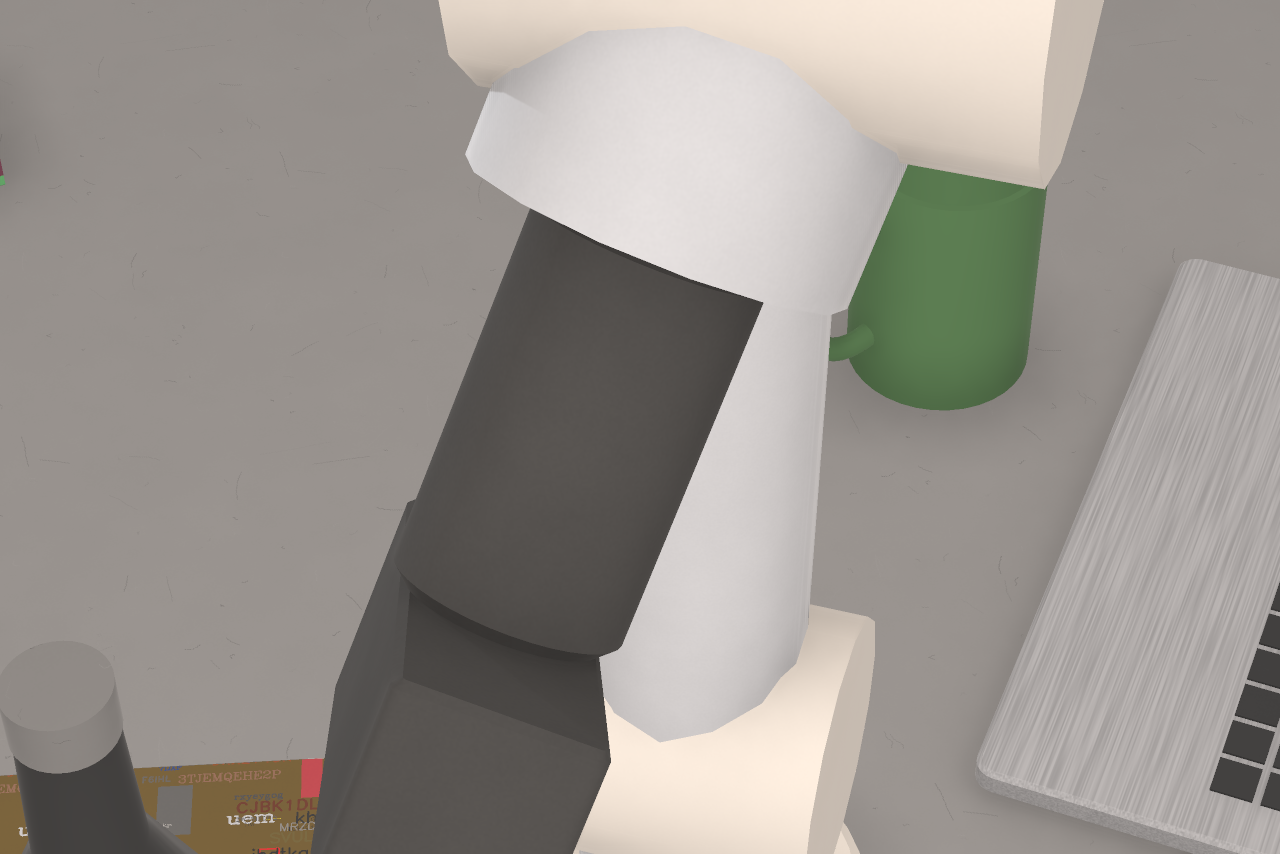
- How far off is point x=906, y=174 from whoever took this picture in meters? Just the number.
= 1.26
- Can you tell if point x=1016, y=470 is closer to the camera than point x=526, y=272?
= no
- Determine whether point x=1020, y=518 or point x=721, y=331 is closer to the camera.
= point x=721, y=331
- Depth estimate for point x=3, y=464, please. Report lengths in meters. Just the number.
= 1.24
- Camera distance of point x=1192, y=670 in meters? Just the number.
= 1.14
